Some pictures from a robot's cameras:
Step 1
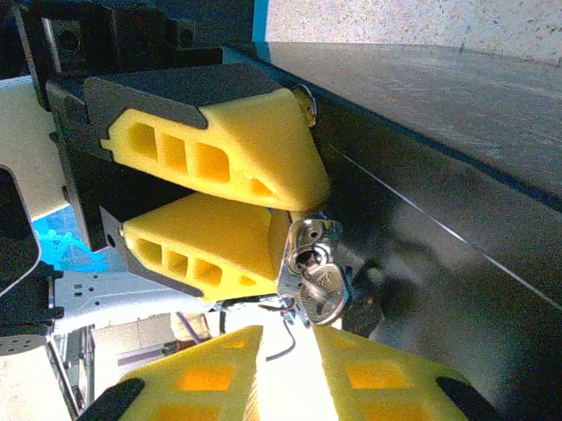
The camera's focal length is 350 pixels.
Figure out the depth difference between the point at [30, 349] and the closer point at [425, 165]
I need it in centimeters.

It's 31.2 centimeters farther away.

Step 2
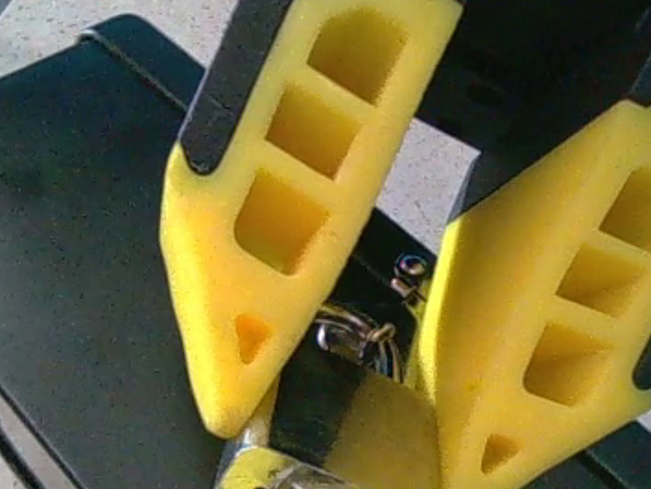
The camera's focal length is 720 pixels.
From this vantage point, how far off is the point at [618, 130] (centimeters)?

Maybe 9.6 centimeters.

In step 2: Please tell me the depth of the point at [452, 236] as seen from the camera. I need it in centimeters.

13.7 centimeters, roughly.

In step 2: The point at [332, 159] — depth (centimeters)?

9.8 centimeters from the camera.

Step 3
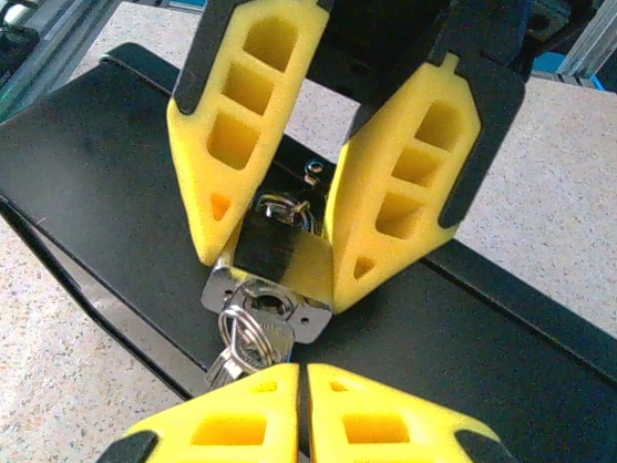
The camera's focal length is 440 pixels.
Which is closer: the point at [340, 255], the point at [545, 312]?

The point at [340, 255] is nearer the lens.

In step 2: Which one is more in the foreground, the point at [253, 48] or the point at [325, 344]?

Should be the point at [253, 48].

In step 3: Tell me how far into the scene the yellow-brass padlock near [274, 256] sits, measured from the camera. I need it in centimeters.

About 10.7 centimeters.

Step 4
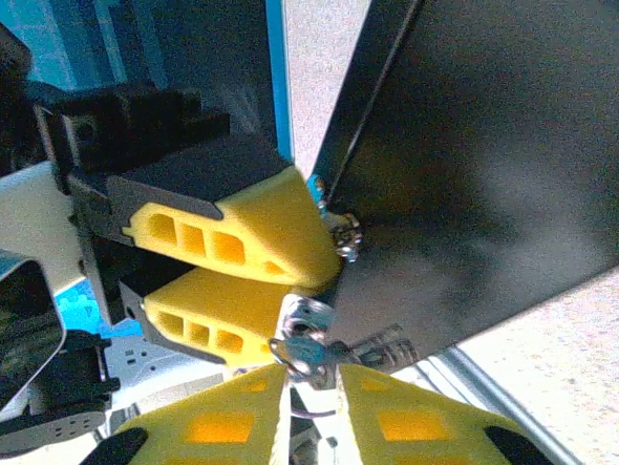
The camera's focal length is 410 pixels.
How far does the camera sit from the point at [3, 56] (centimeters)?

Maybe 16.2 centimeters.

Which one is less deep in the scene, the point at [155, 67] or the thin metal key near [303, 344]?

The thin metal key near [303, 344] is nearer.

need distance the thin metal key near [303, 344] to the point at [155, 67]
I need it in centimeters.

Estimated: 62.5 centimeters.

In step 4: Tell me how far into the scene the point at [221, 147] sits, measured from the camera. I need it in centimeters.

The depth is 14.4 centimeters.

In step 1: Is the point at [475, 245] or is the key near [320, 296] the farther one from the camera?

The key near [320, 296] lies farther out.

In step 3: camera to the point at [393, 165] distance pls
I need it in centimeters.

The camera is 10.2 centimeters from the point at [393, 165].

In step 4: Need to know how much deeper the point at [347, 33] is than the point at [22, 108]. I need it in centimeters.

by 27.6 centimeters

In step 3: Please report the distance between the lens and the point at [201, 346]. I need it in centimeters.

The camera is 12.2 centimeters from the point at [201, 346].

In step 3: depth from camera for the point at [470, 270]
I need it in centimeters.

Looks like 15.1 centimeters.

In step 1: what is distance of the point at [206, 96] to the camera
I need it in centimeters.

Depth: 9.3 centimeters.

